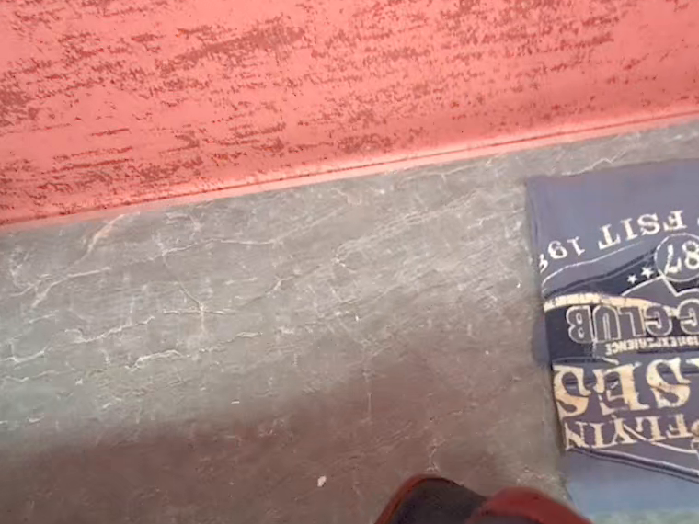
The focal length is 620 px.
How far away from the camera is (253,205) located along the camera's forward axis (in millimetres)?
617

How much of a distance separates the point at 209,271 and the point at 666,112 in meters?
0.43

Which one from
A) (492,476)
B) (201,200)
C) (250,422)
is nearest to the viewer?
(492,476)

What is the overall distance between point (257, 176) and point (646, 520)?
0.46 metres

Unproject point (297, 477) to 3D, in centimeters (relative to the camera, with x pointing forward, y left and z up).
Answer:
(43.5, 3.6, -14.6)

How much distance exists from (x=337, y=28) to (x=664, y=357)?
1.128 feet

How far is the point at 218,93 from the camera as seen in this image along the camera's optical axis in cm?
57.9

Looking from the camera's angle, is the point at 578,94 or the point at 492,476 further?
the point at 578,94

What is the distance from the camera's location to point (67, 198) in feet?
2.21

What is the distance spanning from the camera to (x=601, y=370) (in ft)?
1.33

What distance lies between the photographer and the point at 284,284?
54.8cm

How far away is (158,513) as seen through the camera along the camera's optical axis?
44.6cm

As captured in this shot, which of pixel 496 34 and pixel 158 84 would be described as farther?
pixel 158 84

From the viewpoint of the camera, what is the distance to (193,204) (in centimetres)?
63.7

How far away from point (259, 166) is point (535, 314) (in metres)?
0.31

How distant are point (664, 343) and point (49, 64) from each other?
522 millimetres

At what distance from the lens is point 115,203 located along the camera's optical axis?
2.183ft

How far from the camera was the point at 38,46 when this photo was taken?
555 mm

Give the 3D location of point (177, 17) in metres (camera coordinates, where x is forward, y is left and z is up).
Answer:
(0.530, 0.129, 0.171)

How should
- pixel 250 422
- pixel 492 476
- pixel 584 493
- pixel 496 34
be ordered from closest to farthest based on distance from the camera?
pixel 584 493
pixel 492 476
pixel 250 422
pixel 496 34

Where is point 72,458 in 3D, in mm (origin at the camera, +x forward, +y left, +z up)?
(494, 213, -146)

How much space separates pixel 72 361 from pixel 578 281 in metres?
0.42

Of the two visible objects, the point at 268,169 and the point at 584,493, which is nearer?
the point at 584,493
